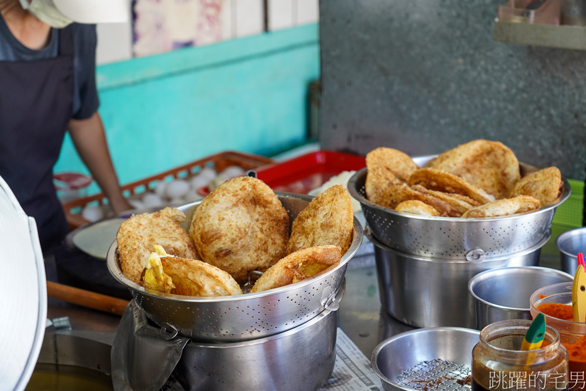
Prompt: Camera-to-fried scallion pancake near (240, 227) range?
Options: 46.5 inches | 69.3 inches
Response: 46.5 inches

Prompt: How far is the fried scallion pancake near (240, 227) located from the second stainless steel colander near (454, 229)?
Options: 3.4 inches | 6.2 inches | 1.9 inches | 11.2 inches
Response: 11.2 inches

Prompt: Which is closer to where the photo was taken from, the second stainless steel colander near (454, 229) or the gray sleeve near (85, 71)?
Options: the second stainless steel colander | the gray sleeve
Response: the second stainless steel colander

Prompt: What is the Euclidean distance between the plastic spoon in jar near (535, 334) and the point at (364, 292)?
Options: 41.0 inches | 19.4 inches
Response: 19.4 inches

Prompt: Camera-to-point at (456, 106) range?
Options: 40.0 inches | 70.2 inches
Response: 70.2 inches

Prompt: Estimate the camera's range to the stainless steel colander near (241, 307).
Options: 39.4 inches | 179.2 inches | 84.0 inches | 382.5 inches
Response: 39.4 inches

